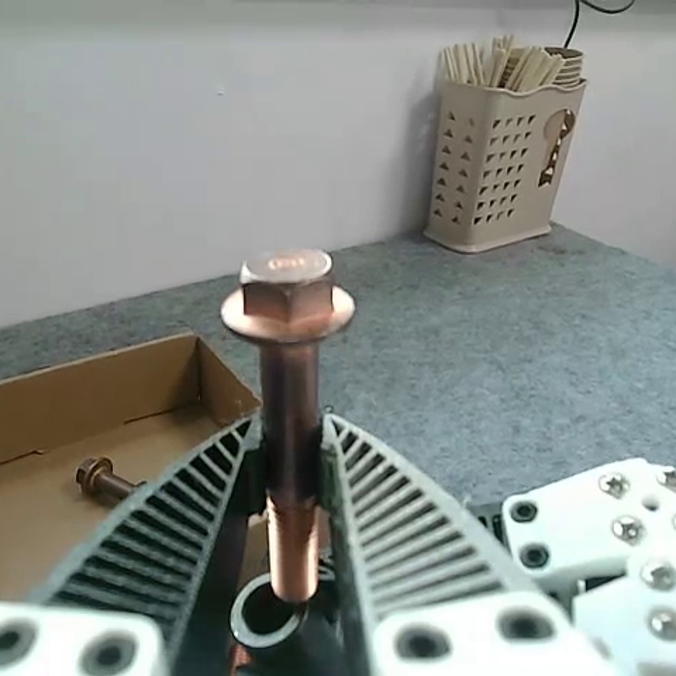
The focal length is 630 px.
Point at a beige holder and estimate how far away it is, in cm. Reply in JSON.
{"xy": [502, 141], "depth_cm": 60.0}
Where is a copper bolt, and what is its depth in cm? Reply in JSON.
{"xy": [286, 366], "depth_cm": 10.7}
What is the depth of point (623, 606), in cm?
11.6
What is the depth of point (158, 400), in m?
0.392
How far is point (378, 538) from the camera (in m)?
0.093
